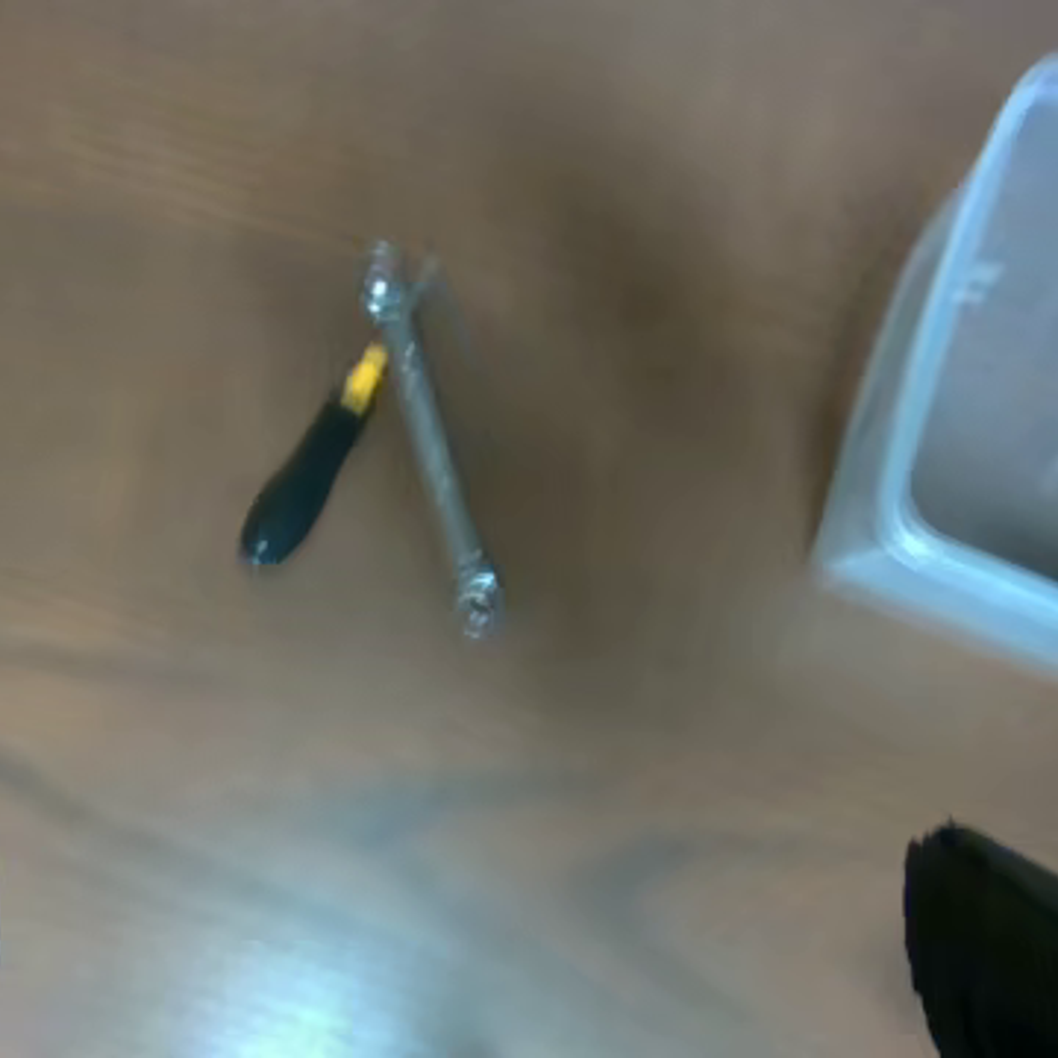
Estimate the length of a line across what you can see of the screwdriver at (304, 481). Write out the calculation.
Real size ≈ 10.2 cm
Endpoints: (251, 562), (386, 359)
Size in the image = √((386 − 251)² + (562 − 359)²) = 244 px
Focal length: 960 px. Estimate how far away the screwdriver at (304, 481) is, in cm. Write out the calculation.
Distance from the camera = focal length × real size ÷ size in the image = 960 × 10.2 ÷ 244 = 40.1 cm
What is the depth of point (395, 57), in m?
0.439
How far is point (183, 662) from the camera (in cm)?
37.7
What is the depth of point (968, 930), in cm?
8.1
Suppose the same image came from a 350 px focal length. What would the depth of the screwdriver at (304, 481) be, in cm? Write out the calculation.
Distance from the camera = focal length × real size ÷ size in the image = 350 × 10.2 ÷ 244 = 14.6 cm
